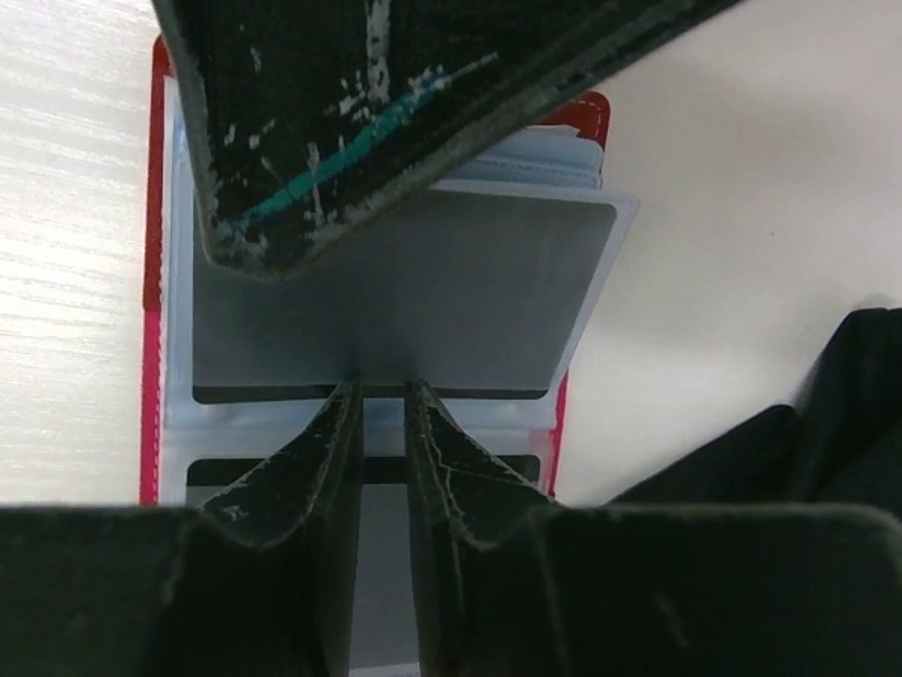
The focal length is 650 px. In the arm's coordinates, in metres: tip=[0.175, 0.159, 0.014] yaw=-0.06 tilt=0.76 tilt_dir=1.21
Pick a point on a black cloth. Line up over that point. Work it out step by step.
Black cloth: pixel (887, 447)
Where the gripper would land: (382, 390)
Gap right in the image ≈ 0.139 m
Gap up in the image ≈ -0.022 m
Image right, in the arm's axes = (cos(yaw), sin(yaw)) = (cos(-0.06), sin(-0.06)) = (0.998, -0.060)
Image up, in the arm's axes = (-sin(yaw), cos(yaw)) = (0.060, 0.998)
Move = gap right * image right + gap up * image up = 0.139 * (0.998, -0.060) + (-0.022) * (0.060, 0.998) = (0.137, -0.030) m
Goal = tip + move = (0.175, 0.159) + (0.137, -0.030) = (0.312, 0.129) m
Length of the move = sqrt(0.137^2 + (-0.030)^2) = 0.140 m
Lined up before the move (within 0.02 m)? 0.140 >= 0.02, so no
